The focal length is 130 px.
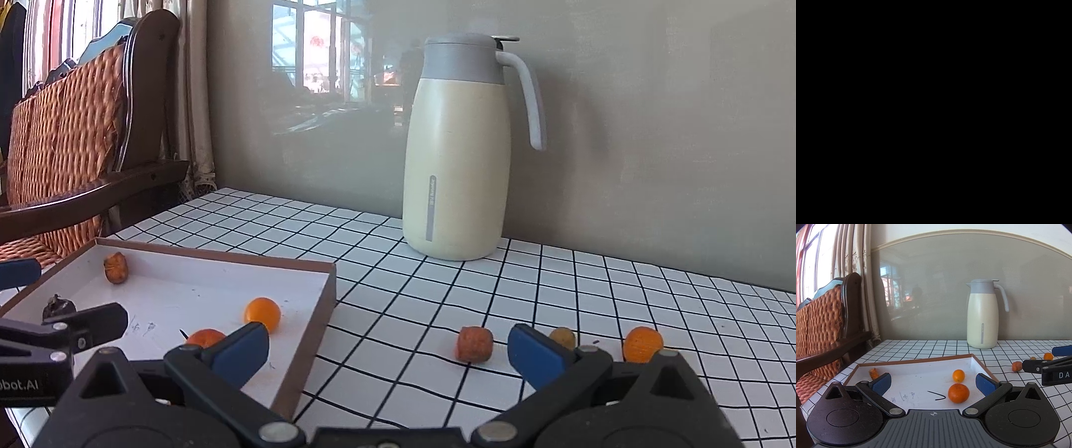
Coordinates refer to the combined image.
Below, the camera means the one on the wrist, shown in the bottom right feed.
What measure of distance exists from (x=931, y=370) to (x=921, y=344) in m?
0.25

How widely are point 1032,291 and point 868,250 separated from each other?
2.946 ft

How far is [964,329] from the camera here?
613 mm

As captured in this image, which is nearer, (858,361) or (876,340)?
(858,361)

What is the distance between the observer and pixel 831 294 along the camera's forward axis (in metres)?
0.50

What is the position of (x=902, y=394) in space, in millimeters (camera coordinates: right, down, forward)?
(-71, 117, 271)

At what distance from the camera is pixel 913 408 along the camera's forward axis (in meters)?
0.23

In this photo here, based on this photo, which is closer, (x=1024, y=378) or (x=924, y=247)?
(x=1024, y=378)

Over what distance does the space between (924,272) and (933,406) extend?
574 mm

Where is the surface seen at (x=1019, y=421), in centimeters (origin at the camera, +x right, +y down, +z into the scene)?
(4.3, 3.9, 4.5)

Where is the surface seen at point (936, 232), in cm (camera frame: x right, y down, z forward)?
(1.5, -55.9, 47.0)

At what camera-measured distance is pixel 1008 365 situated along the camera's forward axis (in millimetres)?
353

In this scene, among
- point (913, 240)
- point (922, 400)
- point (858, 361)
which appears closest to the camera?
point (922, 400)

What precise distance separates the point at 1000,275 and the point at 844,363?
2.852 feet

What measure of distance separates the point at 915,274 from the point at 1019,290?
1.712 ft

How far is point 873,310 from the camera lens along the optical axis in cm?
63.8

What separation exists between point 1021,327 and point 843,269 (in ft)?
3.45

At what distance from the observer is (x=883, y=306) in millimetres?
657

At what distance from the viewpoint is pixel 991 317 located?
44.2 centimetres

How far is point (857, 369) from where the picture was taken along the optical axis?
0.31 meters

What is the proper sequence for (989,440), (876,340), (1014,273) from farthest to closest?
1. (876,340)
2. (1014,273)
3. (989,440)

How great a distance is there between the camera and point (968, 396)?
0.23 meters
